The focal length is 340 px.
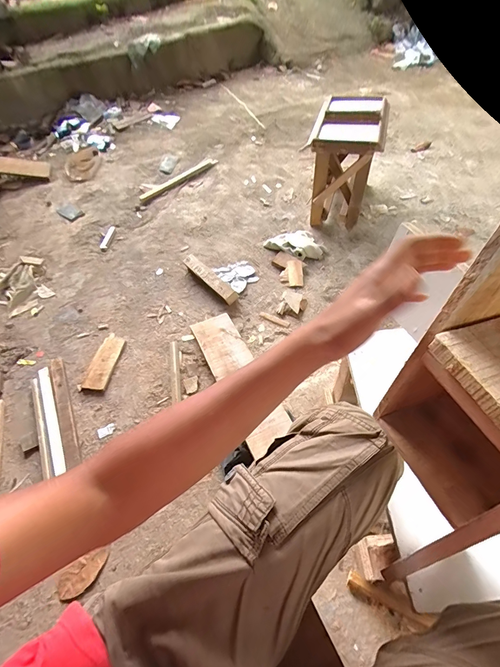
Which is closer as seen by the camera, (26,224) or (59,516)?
(59,516)

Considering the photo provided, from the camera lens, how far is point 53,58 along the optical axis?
1.89 metres

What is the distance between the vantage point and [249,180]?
4.835 feet

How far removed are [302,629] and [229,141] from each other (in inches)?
70.26

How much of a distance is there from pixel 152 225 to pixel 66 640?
4.076ft

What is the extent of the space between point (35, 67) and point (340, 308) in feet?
8.30

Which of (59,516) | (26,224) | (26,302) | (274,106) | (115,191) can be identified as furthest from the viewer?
(274,106)

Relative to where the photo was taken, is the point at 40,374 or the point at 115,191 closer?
the point at 40,374

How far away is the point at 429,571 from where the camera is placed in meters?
0.44

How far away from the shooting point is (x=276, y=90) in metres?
2.00

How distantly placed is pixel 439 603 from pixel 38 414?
2.974 feet

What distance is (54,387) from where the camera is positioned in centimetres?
89.6

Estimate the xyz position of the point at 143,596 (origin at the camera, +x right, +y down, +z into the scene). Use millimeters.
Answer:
(-108, 264, 338)

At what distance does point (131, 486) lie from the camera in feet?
0.95

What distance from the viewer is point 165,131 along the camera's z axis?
1804 mm

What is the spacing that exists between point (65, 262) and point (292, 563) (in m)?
1.22

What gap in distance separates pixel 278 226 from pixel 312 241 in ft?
0.57

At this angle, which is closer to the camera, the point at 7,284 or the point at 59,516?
the point at 59,516

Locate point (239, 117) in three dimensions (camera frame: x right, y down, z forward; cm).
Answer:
(-5.8, -117.8, 183.2)

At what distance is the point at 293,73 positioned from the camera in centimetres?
217.1

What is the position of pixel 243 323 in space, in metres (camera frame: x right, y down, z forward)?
(-0.021, -0.031, 1.038)

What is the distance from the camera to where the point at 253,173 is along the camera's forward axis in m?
1.51

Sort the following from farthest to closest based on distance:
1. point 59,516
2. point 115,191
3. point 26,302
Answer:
point 115,191, point 26,302, point 59,516
